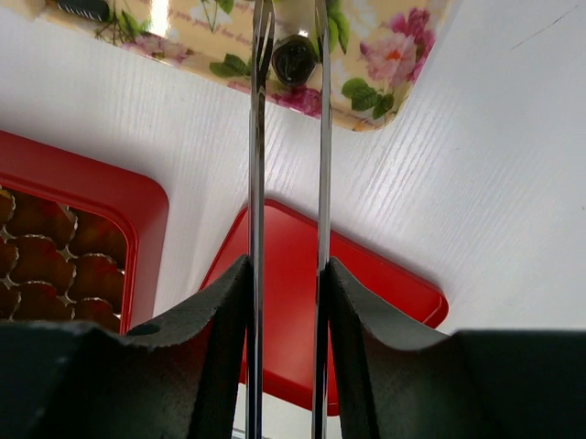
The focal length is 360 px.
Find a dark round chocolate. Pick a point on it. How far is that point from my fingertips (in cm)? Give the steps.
Where the fingertips would meet: pixel (287, 262), depth ≈ 14.9 cm
Dark round chocolate: pixel (294, 60), depth ≈ 20.5 cm
Ahead = object depth − fingertip depth = 20.5 − 14.9 = 5.6 cm
Right of the fingertips ≈ 0.3 cm
Down from the fingertips ≈ -10.9 cm
Straight-line distance = √(ahead² + right² + down²) = √(5.6² + 0.3² + (-10.9)²) = 12.3 cm
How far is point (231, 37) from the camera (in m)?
0.213
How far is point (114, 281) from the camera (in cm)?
26.0
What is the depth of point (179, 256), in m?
0.295
